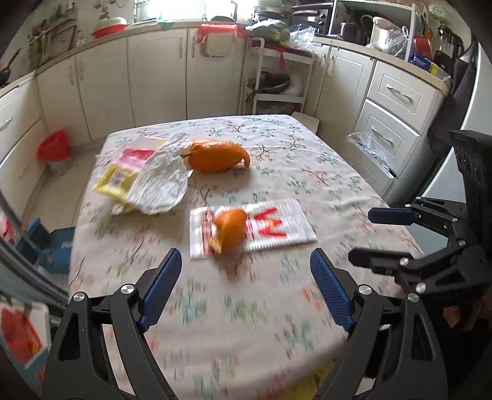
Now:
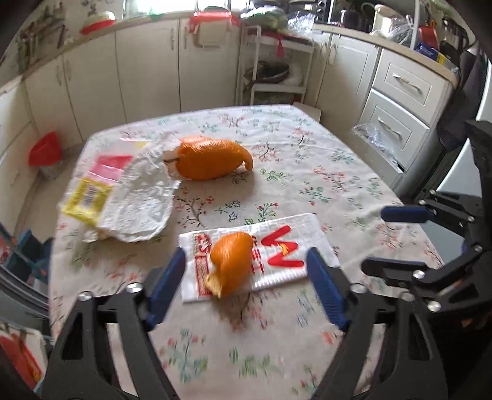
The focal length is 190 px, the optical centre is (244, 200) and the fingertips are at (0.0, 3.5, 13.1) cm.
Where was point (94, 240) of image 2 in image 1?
[120, 213]
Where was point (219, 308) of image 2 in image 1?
[219, 263]
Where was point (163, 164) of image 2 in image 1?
[179, 157]
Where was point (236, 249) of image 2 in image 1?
[233, 221]
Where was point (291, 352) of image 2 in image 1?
[275, 302]
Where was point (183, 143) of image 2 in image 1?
[194, 143]
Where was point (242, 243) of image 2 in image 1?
[238, 217]
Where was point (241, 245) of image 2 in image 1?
[237, 218]
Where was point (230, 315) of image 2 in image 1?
[227, 268]
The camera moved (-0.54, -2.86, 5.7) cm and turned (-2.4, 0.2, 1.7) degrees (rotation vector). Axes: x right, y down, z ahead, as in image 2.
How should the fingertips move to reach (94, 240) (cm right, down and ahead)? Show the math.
In image 1: (120, 213)
Lens distortion: too large to triangulate
Depth ≈ 14.2 cm
Right of the camera ≈ -14.9 cm
Down from the camera ≈ 4.0 cm
Offset = (right, down, depth) − fingertips = (-14.9, 4.0, 14.2) − (0.0, 3.5, 13.1) = (-14.9, 0.5, 1.1) cm
Between the fingers? no
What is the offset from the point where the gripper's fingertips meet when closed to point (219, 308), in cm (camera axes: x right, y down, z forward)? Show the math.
In image 1: (219, 263)
Lens distortion: too large to triangulate
Depth ≈ 13.5 cm
Right of the camera ≈ -2.0 cm
Down from the camera ≈ 8.8 cm
Offset = (right, down, depth) − fingertips = (-2.0, 8.8, 13.5) − (0.0, 3.5, 13.1) = (-2.0, 5.3, 0.4) cm
Between the fingers? no
